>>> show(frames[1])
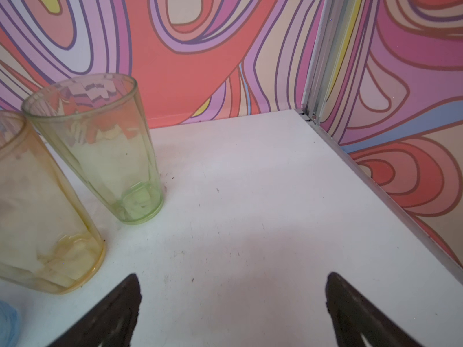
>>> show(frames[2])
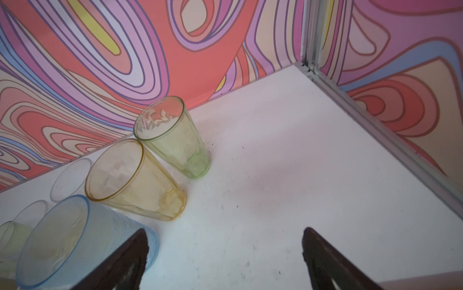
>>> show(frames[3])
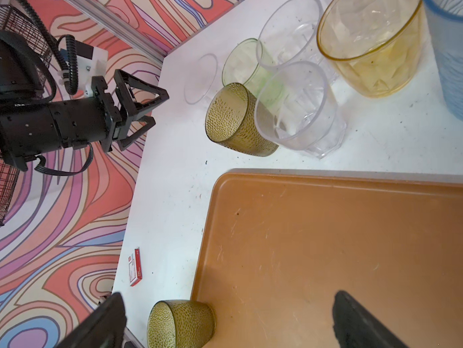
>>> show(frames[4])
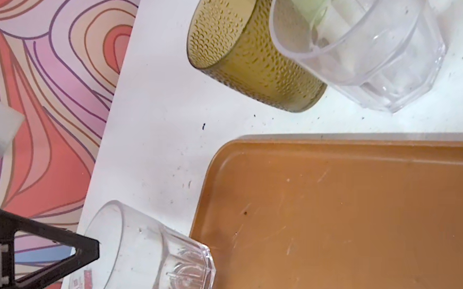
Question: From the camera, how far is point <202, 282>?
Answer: 286 mm

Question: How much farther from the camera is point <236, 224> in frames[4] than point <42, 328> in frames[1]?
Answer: 156 mm

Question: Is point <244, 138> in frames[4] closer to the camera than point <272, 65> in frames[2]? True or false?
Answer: true

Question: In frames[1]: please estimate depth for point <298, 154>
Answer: 317 mm

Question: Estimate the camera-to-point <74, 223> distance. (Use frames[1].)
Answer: 161 mm

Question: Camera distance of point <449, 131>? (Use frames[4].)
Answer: 209 mm

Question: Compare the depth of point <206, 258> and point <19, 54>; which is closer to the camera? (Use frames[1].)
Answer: point <206, 258>

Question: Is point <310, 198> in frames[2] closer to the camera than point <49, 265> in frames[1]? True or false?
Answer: false

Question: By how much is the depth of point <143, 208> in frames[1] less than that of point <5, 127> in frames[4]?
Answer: 50 mm

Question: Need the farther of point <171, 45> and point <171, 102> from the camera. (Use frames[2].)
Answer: point <171, 45>

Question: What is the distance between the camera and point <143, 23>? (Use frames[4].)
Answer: 670 mm

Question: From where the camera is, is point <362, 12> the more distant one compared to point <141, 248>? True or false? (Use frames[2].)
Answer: true

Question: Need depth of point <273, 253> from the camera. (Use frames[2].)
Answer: 220 mm

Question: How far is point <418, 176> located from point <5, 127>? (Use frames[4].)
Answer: 280 mm

